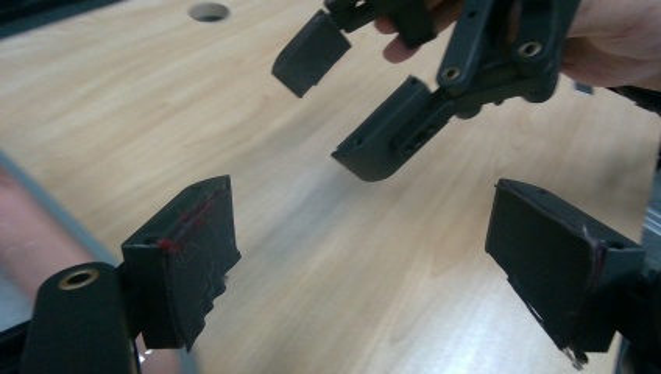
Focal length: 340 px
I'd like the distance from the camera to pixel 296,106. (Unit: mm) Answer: 341 mm.
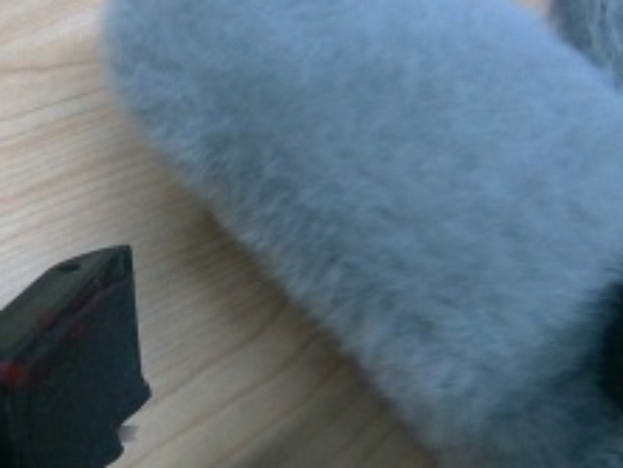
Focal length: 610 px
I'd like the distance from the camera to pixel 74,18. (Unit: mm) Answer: 176 mm.
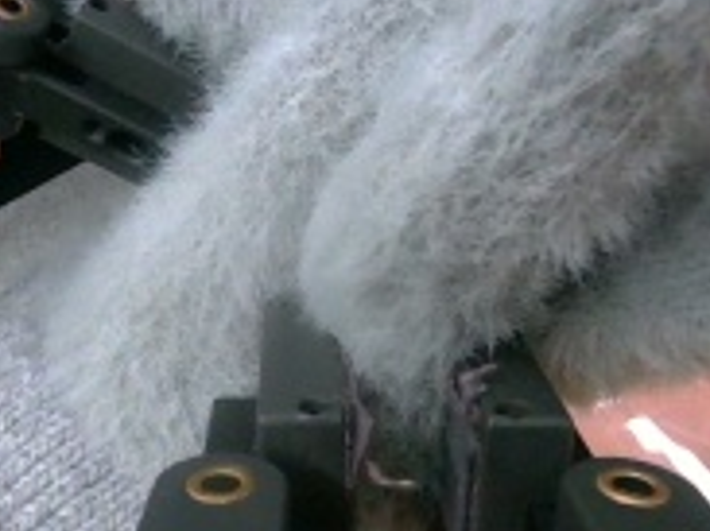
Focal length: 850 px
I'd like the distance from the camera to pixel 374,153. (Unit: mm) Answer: 91 mm.
